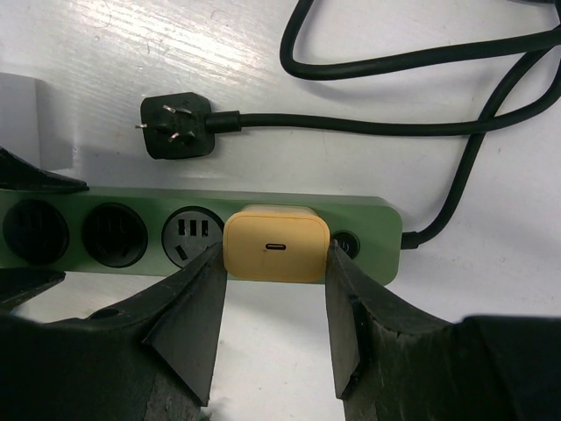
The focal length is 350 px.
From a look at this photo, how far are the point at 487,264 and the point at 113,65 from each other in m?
0.254

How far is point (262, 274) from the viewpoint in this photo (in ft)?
0.469

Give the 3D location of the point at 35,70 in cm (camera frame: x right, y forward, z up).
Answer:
(-14.6, 19.7, 8.0)

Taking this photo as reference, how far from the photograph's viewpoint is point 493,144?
0.645 feet

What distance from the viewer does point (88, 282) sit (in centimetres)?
22.9

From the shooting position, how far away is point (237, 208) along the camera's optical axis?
18.2 centimetres

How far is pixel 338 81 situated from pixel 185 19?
3.57 inches

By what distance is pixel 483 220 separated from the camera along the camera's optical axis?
0.208 m

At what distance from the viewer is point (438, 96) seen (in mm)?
191

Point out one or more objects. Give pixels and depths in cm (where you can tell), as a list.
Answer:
- white counter (105,53): 19.3 cm
- black cord plug (178,125)
- small round button (344,243)
- green power strip (368,224): 18.2 cm
- grey multi-slot socket (188,235): 18.6 cm

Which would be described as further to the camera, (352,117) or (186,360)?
(352,117)

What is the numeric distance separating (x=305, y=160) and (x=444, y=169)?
0.269ft

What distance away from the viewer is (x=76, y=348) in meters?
0.046

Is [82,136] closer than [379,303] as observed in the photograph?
No

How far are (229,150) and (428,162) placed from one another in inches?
4.60

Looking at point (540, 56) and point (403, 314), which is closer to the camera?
point (403, 314)

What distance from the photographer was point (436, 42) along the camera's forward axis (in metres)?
0.185

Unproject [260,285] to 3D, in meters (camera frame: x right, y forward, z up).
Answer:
(-0.017, 0.224, -0.050)
